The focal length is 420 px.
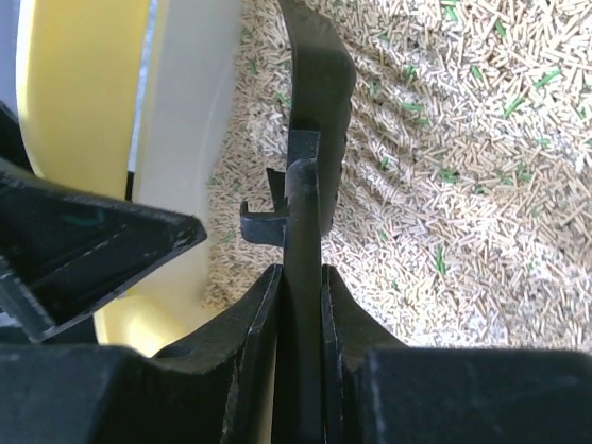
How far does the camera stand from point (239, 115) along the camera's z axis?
296 millimetres

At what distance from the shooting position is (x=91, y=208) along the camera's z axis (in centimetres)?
19.3

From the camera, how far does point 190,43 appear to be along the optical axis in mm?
221

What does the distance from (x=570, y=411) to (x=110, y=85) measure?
0.657 ft

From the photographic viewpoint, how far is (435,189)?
23.0cm

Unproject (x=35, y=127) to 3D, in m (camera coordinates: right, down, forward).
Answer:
(-0.107, -0.039, 0.175)

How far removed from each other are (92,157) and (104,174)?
0.042 ft

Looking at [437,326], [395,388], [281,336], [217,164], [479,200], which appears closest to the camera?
[395,388]

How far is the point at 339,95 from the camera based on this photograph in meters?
0.16

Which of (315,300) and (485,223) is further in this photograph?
(485,223)

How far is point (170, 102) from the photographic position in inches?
8.90

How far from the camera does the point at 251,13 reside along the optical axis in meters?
0.27

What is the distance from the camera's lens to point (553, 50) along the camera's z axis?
18.8cm

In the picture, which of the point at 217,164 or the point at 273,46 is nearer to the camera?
the point at 273,46

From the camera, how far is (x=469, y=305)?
9.68 inches

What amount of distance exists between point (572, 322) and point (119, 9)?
26.8cm

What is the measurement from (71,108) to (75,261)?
6.7 cm

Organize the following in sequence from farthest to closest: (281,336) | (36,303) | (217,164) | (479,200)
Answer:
(217,164)
(479,200)
(36,303)
(281,336)

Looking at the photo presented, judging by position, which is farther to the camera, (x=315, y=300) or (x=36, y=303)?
(x=36, y=303)

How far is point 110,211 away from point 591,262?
241mm

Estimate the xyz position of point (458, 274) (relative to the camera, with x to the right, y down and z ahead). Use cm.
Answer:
(9.7, 3.1, 24.3)

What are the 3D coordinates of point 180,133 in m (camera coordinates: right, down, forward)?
(-0.068, -0.052, 0.249)

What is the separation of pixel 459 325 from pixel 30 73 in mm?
252
